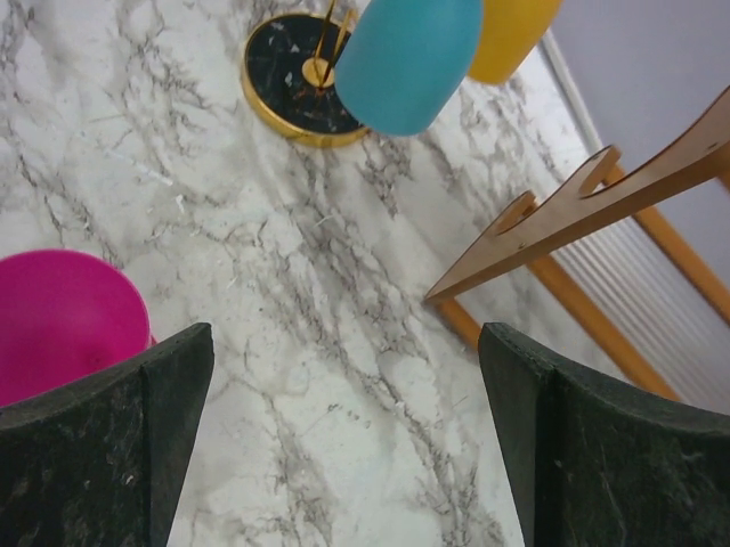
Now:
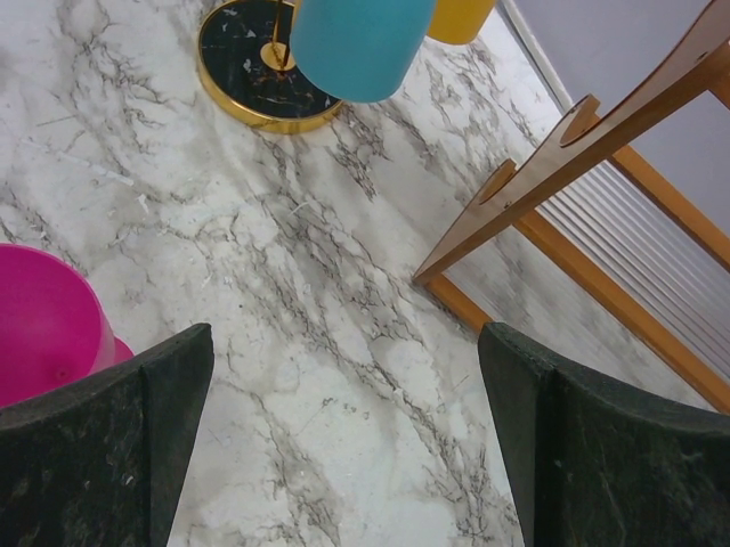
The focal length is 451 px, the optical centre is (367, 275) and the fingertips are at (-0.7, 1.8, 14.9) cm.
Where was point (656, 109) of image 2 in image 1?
[668, 186]
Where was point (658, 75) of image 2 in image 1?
[675, 150]
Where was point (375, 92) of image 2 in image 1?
[409, 127]
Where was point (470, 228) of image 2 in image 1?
[487, 258]
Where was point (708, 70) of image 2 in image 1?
[718, 161]
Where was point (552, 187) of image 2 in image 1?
[569, 236]
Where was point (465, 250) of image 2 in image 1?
[480, 279]
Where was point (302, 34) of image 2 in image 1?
[347, 69]
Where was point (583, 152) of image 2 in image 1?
[597, 212]
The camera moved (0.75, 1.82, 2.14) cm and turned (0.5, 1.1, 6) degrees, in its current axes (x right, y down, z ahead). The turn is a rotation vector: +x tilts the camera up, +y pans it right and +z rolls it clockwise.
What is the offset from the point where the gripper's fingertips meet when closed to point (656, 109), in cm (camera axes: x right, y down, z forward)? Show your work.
In image 1: (668, 186)
Lens distortion: small
Without the rotation = (668, 186) rotated by (-0.5, -1.1, -6) degrees = (645, 161)
Parallax in y = 161 - 109 = 52 px
Pixels from centre = 161 - 275 = -114 px
Depth = (focal length * move down - pixels from centre * move ahead) / parallax = (451 * 1.82 - (-114) * 2.14) / 52 = (820.82 - (-243.96)) / 52 = 1064.78 / 52 = 20.5 cm
Right of the camera: about 13.4 cm
Down from the camera: about -7.6 cm
Offset = (right, down, depth) - fingertips = (13.4, -7.6, 20.5) - (-0.7, 1.8, 14.9) = (14.1, -9.4, 5.6) cm
Between the fingers? no
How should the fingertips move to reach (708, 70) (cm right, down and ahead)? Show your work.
In image 1: (718, 161)
Lens distortion: small
Without the rotation = (718, 161) rotated by (-0.5, -1.1, -6) degrees = (690, 132)
Parallax in y = 132 - 70 = 62 px
Pixels from centre = 132 - 275 = -143 px
Depth = (focal length * move down - pixels from centre * move ahead) / parallax = (451 * 1.82 - (-143) * 2.14) / 62 = (820.82 - (-306.02)) / 62 = 1126.84 / 62 = 18.2 cm
Right of the camera: about 14.0 cm
Down from the camera: about -8.4 cm
Offset = (right, down, depth) - fingertips = (14.0, -8.4, 18.2) - (-0.7, 1.8, 14.9) = (14.7, -10.2, 3.3) cm
Between the fingers? no
